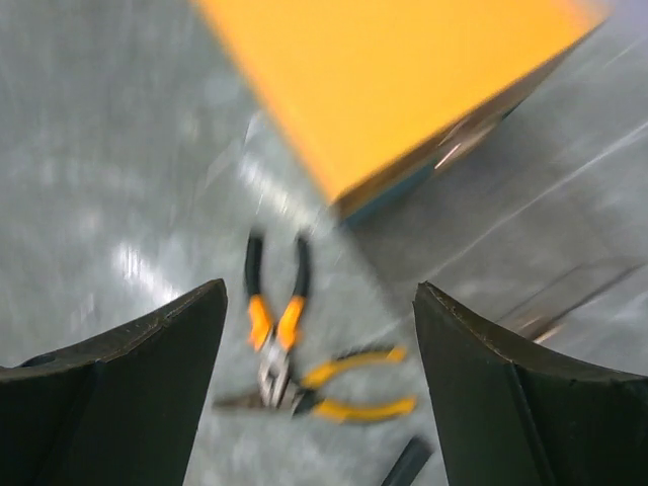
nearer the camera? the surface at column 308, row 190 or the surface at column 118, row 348 The surface at column 118, row 348.
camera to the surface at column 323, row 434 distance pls About 32.9 cm.
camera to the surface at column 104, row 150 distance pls About 36.4 cm.
